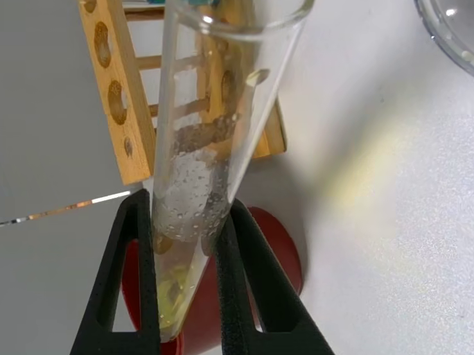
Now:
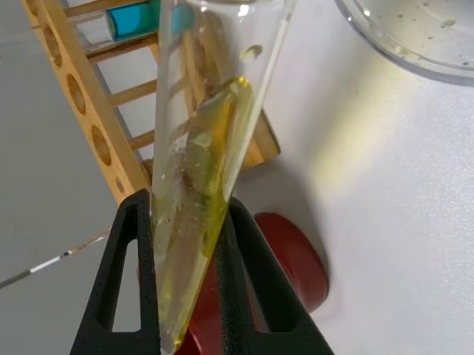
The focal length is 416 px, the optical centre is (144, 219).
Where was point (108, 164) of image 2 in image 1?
[119, 123]
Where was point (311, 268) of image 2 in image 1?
[290, 266]
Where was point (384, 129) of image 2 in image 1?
[401, 141]
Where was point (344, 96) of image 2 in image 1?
[368, 104]
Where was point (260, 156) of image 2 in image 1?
[267, 148]
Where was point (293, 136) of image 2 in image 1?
[303, 136]
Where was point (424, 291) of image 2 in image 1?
[399, 303]
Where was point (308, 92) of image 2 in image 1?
[332, 94]
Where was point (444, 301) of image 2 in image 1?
[417, 314]
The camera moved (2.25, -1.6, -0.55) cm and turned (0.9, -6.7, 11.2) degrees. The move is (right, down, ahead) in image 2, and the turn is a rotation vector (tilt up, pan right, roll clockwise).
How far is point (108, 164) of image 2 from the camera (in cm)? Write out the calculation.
In image 1: (119, 123)
Lens distortion: small
With the camera's turn undone = (119, 123) rotated by (-0.9, 6.7, -11.2) degrees = (150, 132)
Shift in x = 150 - 108 = 42 px
Pixels from centre = 150 - 144 = 6 px
Depth = (focal length * move right - pixels from centre * move ahead) / shift = (416 * 2.25 - 6 * (-0.55)) / 42 = (936 - (-3.3)) / 42 = 939.3 / 42 = 22.4 cm
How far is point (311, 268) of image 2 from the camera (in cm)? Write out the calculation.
In image 1: (290, 266)
Lens distortion: small
With the camera's turn undone = (290, 266) rotated by (-0.9, 6.7, -11.2) degrees = (355, 239)
Shift in x = 355 - 311 = 44 px
Pixels from centre = 355 - 144 = 211 px
Depth = (focal length * move right - pixels from centre * move ahead) / shift = (416 * 2.25 - 211 * (-0.55)) / 44 = (936 - (-116.05)) / 44 = 1052.05 / 44 = 23.9 cm
